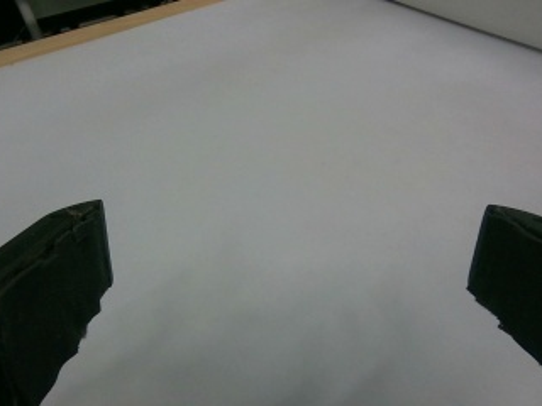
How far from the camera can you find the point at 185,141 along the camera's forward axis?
25.3cm

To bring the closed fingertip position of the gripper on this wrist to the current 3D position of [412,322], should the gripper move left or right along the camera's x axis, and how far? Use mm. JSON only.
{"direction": "right", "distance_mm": 57}

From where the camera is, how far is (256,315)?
0.166 metres

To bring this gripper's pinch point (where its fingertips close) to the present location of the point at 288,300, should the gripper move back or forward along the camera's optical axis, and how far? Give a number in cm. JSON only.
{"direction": "forward", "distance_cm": 5.7}

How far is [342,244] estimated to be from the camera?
0.193 m

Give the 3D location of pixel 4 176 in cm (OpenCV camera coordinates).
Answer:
(-17.2, -1.7, 22.8)

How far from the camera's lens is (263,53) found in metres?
0.344

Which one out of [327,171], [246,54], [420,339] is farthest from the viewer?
[246,54]

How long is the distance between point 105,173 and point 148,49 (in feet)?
0.590

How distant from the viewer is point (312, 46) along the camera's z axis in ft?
1.161

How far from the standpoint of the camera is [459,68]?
322mm

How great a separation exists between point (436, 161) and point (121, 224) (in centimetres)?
19.6

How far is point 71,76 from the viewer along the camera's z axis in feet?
1.043

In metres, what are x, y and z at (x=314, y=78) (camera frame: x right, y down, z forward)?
(0.036, -0.105, 0.312)

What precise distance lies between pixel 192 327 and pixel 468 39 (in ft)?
1.210

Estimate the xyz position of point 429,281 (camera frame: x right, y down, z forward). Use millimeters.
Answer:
(76, 38, 179)

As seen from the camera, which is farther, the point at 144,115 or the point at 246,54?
the point at 246,54

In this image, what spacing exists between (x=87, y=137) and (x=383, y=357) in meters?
0.234

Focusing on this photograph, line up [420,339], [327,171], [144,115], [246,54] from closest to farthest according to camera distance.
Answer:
1. [420,339]
2. [327,171]
3. [144,115]
4. [246,54]

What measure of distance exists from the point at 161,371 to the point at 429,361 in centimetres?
11.0

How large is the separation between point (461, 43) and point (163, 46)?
0.944 ft

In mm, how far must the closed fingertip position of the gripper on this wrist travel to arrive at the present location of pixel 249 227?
89

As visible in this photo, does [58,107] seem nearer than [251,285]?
No

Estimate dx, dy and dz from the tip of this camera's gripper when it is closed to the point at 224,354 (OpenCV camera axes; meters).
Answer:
(-0.024, 0.056, 0.040)

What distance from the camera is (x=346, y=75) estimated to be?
1.031 feet

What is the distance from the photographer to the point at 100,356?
152 mm

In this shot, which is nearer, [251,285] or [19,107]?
[251,285]
